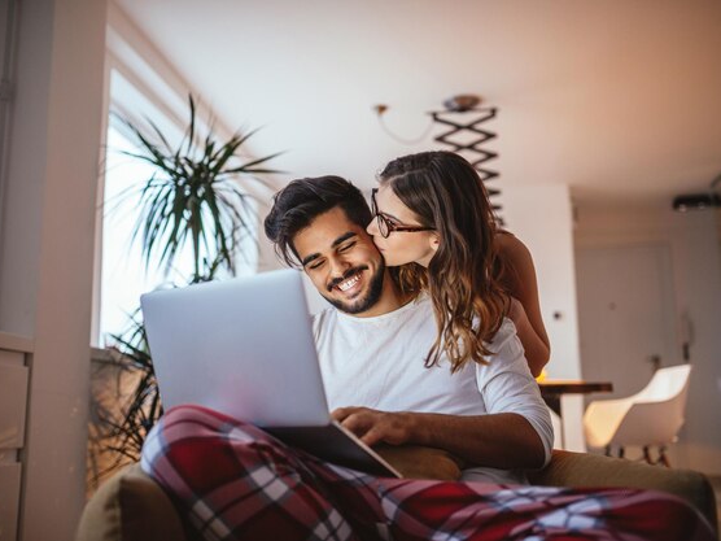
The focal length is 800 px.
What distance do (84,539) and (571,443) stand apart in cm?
623

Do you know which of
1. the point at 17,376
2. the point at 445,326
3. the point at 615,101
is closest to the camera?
the point at 445,326

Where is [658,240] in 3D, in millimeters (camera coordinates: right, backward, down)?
(3021, -8123, -303)

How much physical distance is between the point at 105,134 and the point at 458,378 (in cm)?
298

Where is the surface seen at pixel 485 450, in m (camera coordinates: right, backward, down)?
(0.22, -1.37, 0.31)

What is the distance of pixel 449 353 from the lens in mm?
1564

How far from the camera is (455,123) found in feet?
17.3

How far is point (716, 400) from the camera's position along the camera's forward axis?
25.3 feet

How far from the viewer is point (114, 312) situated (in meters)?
4.22

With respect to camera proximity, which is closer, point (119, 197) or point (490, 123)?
point (119, 197)

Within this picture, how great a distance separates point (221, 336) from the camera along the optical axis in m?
1.20

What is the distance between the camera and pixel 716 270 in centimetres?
796

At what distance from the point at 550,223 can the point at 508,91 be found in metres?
2.28

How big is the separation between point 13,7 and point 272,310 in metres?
2.21

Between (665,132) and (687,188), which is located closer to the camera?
(665,132)

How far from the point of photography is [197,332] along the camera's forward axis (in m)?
1.23

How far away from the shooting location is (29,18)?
278 cm

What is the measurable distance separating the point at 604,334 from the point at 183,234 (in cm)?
583

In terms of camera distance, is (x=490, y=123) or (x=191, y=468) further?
(x=490, y=123)

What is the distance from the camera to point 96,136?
3.06m

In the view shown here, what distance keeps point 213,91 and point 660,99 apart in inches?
114

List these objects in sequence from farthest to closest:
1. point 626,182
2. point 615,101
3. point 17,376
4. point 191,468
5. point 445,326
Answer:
point 626,182 → point 615,101 → point 17,376 → point 445,326 → point 191,468

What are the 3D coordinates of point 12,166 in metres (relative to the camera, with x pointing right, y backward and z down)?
(-1.19, -2.69, -0.35)
